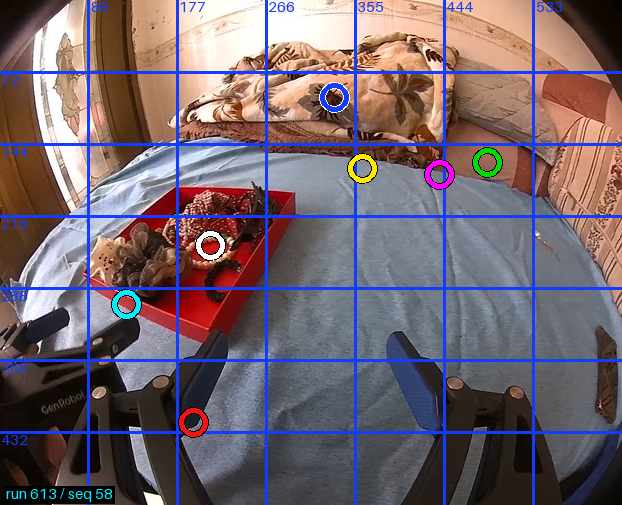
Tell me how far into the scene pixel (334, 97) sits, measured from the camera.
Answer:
44.3cm
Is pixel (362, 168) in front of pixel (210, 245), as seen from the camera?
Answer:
no
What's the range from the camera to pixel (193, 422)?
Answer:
6.4cm
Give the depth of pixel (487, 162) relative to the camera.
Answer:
45.8cm
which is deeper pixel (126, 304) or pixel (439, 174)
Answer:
pixel (439, 174)
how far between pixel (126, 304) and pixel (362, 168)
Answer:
49.6cm
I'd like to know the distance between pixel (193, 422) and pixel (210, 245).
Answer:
26.1cm
